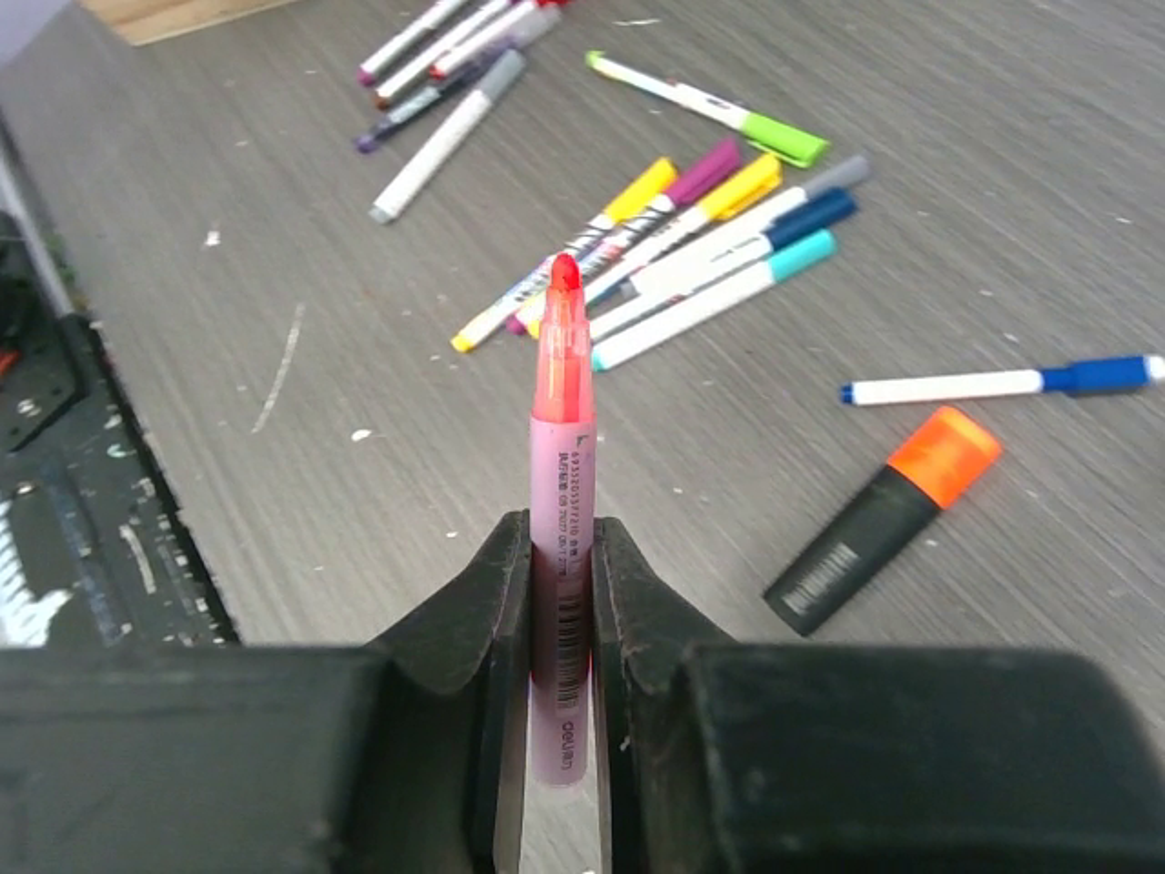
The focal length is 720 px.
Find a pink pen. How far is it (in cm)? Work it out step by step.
Location: (565, 436)
Edges: (530, 519), (592, 519)
Apparent span = 592 - 530 = 62 px
Actual span: about 1.1 cm
Depth = focal length * actual span / apparent span = 720 * 1.1 / 62 = 12.8 cm
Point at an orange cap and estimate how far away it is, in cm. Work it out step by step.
Location: (949, 454)
Edges: (916, 485), (977, 424)
Apparent span = sqrt((977 - 916)^2 + (485 - 424)^2) = 86 px
Actual span: about 3.2 cm
Depth = focal length * actual span / apparent span = 720 * 3.2 / 86 = 26.8 cm
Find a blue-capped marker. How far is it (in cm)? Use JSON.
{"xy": [1102, 374], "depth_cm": 26.4}
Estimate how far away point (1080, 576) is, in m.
0.261
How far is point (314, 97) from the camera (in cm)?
45.8
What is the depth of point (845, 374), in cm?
30.7
